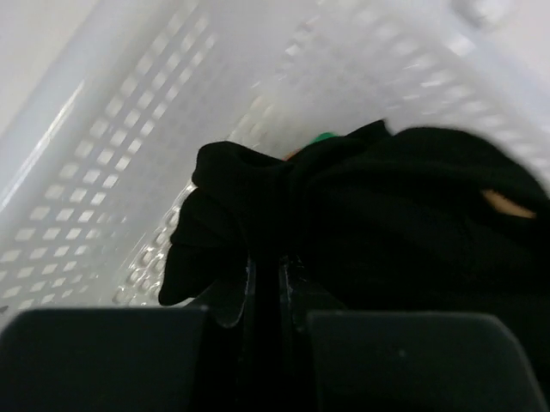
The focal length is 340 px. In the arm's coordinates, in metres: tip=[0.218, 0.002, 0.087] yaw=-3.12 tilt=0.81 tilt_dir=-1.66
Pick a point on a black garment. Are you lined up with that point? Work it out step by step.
Black garment: at (387, 218)
Spot straight below the gripper: (272, 252)
Offset right in the image ≈ 0.036 m
Offset up in the image ≈ 0.018 m
Image right, in the arm's axes = (cos(yaw), sin(yaw)) = (cos(-3.12), sin(-3.12)) = (-1.000, -0.022)
Image up, in the arm's axes = (-sin(yaw), cos(yaw)) = (0.022, -1.000)
Move = offset right * image right + offset up * image up = 0.036 * (-1.000, -0.022) + 0.018 * (0.022, -1.000) = (-0.036, -0.019) m
Goal = tip + move = (0.218, 0.002) + (-0.036, -0.019) = (0.182, -0.017) m
Distance to move = sqrt((-0.036)^2 + (-0.019)^2) = 0.041 m
Lined up (within 0.02 m)? 0.041 >= 0.02, so no
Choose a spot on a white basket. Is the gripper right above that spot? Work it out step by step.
White basket: at (239, 87)
Spot straight below the gripper: (272, 252)
Offset right in the image ≈ -0.015 m
Offset up in the image ≈ 0.090 m
Image right, in the arm's axes = (cos(yaw), sin(yaw)) = (cos(-3.12), sin(-3.12)) = (-1.000, -0.022)
Image up, in the arm's axes = (-sin(yaw), cos(yaw)) = (0.022, -1.000)
Move = offset right * image right + offset up * image up = -0.015 * (-1.000, -0.022) + 0.090 * (0.022, -1.000) = (0.017, -0.090) m
Goal = tip + move = (0.218, 0.002) + (0.017, -0.090) = (0.235, -0.088) m
Distance to move = sqrt(0.017^2 + (-0.090)^2) = 0.092 m
Lined up (within 0.02 m)? 0.092 >= 0.02, so no
